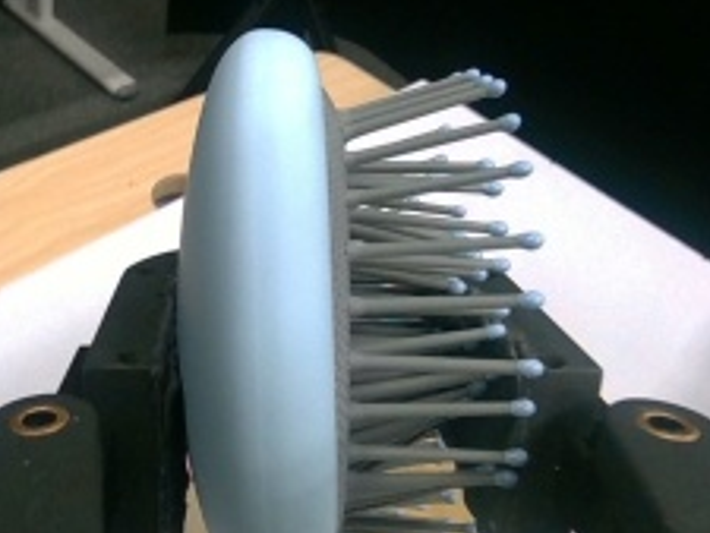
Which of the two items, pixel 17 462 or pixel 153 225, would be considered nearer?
pixel 17 462

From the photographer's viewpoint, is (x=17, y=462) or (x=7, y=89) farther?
(x=7, y=89)

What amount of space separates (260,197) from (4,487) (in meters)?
0.037

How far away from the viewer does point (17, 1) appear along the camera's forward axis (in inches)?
65.02

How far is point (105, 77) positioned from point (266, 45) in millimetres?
1622

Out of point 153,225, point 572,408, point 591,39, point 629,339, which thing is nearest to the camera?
point 572,408

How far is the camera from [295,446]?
0.225 feet

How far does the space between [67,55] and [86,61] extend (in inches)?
2.33

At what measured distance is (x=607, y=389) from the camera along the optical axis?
15.82 inches

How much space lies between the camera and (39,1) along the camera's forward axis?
1.568 metres

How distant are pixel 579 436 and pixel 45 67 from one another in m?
1.709

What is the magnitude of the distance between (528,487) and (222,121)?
0.056 metres

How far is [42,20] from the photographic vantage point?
1598mm

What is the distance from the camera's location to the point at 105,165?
0.429 meters

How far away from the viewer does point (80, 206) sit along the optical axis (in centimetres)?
39.7

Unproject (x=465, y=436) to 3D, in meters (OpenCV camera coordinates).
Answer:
(0.013, 0.021, 0.088)

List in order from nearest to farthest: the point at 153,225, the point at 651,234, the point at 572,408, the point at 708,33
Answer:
the point at 572,408, the point at 153,225, the point at 651,234, the point at 708,33

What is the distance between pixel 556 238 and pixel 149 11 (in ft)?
5.557

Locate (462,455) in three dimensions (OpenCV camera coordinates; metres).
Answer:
(0.012, 0.023, 0.084)

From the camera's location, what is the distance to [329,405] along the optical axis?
7.1 centimetres

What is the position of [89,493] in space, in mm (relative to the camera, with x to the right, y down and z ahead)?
(-23, 20, 58)

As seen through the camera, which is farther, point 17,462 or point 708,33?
point 708,33

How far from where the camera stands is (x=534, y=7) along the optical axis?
1271mm
